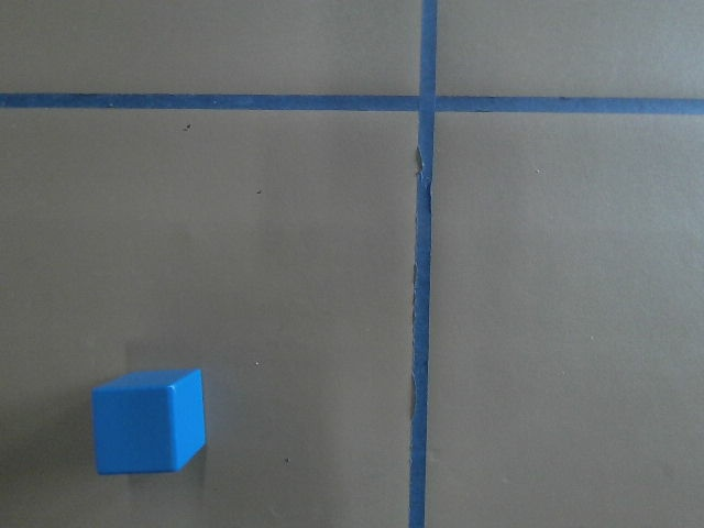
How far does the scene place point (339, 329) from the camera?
0.336 meters

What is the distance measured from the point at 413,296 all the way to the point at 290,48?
0.602 feet

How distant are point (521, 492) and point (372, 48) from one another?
1.006 feet

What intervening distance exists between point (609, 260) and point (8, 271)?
0.402 metres

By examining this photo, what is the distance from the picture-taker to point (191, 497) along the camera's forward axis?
33.9 centimetres

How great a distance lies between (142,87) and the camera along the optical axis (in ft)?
1.125

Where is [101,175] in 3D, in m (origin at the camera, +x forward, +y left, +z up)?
(0.343, 0.170, 0.059)

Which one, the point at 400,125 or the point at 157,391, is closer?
the point at 157,391

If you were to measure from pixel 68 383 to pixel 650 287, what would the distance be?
390 mm

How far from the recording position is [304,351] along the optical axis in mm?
337

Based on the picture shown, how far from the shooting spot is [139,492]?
0.341 m

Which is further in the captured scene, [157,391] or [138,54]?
[138,54]

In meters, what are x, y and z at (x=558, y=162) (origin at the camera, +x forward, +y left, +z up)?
(0.331, -0.133, 0.065)

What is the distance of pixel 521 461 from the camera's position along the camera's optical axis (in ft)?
1.084

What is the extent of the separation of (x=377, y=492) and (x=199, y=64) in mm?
308

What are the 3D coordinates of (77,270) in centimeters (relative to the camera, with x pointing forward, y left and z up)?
(34.4, 18.7, -0.5)

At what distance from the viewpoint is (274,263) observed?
0.338 m

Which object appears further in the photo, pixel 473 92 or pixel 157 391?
pixel 473 92

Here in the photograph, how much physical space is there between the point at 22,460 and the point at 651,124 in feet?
1.557

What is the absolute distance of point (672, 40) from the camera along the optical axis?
12.94 inches

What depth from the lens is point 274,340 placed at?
0.338 m
